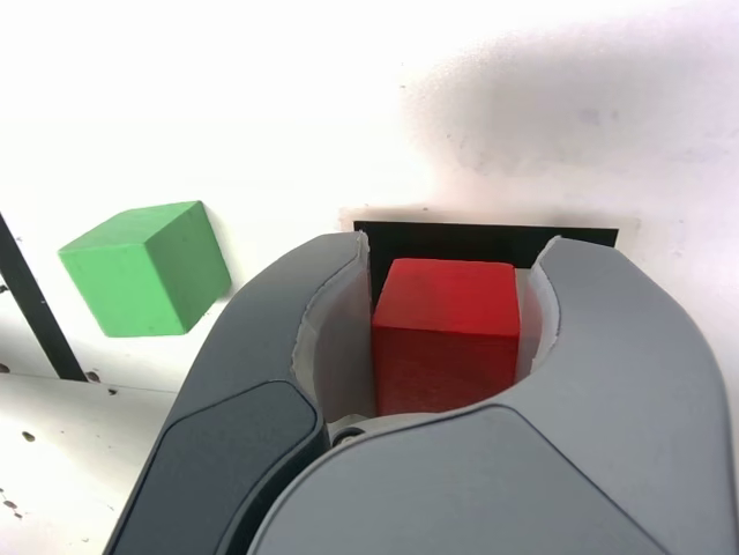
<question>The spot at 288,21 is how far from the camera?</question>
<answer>14.6 centimetres.</answer>
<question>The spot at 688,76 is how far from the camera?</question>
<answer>13.3 centimetres.</answer>
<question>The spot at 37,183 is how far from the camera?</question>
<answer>19.7 centimetres.</answer>
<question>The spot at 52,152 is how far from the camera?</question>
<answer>18.8 centimetres.</answer>
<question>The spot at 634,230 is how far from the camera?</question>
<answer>16.0 centimetres.</answer>
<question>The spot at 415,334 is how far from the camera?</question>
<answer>11.7 centimetres.</answer>
